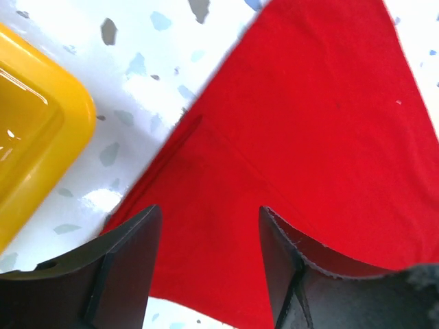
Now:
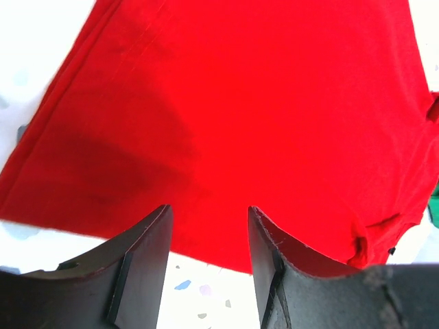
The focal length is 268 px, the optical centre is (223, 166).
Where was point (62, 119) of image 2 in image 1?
[133, 211]
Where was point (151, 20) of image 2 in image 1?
[203, 144]
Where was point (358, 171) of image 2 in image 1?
[374, 249]
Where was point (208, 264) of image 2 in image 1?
[221, 323]
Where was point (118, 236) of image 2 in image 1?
on the gripper
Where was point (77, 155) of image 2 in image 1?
hidden
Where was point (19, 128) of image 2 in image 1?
[106, 216]
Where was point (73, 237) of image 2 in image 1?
hidden
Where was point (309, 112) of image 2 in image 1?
[325, 201]
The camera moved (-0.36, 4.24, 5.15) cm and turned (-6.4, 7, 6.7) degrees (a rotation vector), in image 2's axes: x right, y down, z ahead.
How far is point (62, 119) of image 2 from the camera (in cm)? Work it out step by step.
Same point in image 1: (133, 211)
Lens distortion: small
Without the rotation = (133, 211) rotated by (6.4, -7, -6.7) degrees = (101, 195)
Parallax in y = 195 - 119 = 76 px
Pixels from centre = 195 - 166 = 29 px
Depth = (focal length * move down - pixels from centre * move ahead) / parallax = (268 * 4.24 - 29 * 5.15) / 76 = (1136.32 - 149.35) / 76 = 986.97 / 76 = 13.0 cm
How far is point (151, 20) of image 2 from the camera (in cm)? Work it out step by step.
Same point in image 1: (203, 144)
Lens distortion: small
Without the rotation = (203, 144) rotated by (6.4, -7, -6.7) degrees = (165, 117)
Parallax in y = 117 - 20 = 97 px
Pixels from centre = 117 - 166 = -49 px
Depth = (focal length * move down - pixels from centre * move ahead) / parallax = (268 * 4.24 - (-49) * 5.15) / 97 = (1136.32 - (-252.35)) / 97 = 1388.67 / 97 = 14.3 cm
